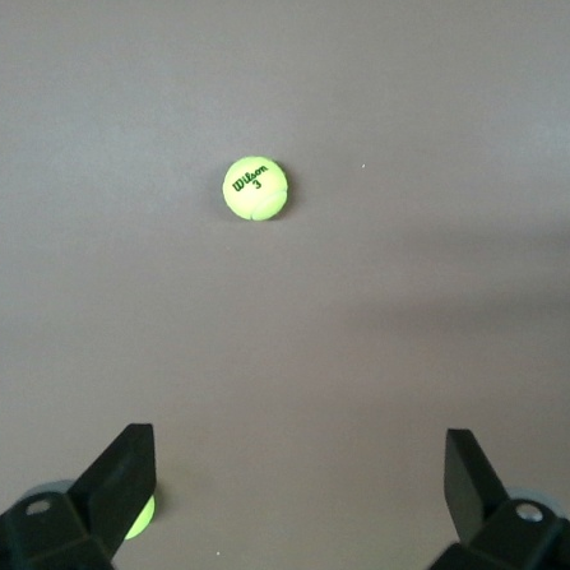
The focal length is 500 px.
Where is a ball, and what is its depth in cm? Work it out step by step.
Location: (255, 184)
Opposite edges: (223, 188), (287, 188)
Span in the image = 287 - 223 = 64 px
Actual span: about 6.7 cm
Depth = focal length * actual span / span in the image = 500 * 6.7 / 64 = 52.3 cm
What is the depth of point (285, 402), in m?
0.613
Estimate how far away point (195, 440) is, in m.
0.620
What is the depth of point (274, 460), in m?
0.625
